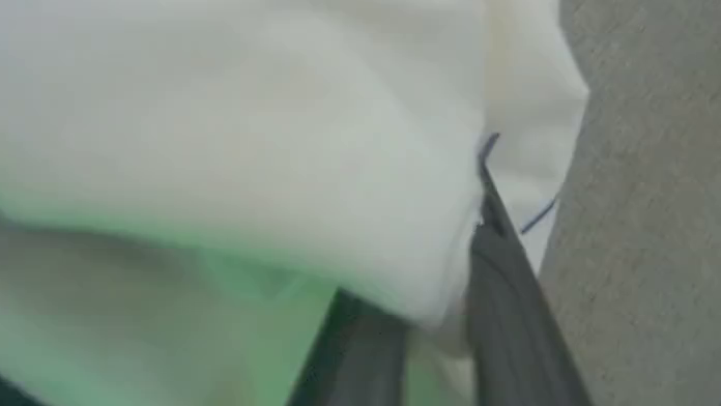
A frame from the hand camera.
> Point 641,151 — depth, in centimetres? Answer in a sentence.
Point 641,151 lies at roughly 16 centimeters from the camera.
> How far is point 603,58 from where the picture was taken, in centimetres? Answer in a sentence.
From where the picture was taken, point 603,58 is about 14 centimeters away.
> Is it point 592,234 or point 657,371 that's farther from the camera? Answer in a sentence.
Between point 592,234 and point 657,371, the more distant from the lens is point 657,371.
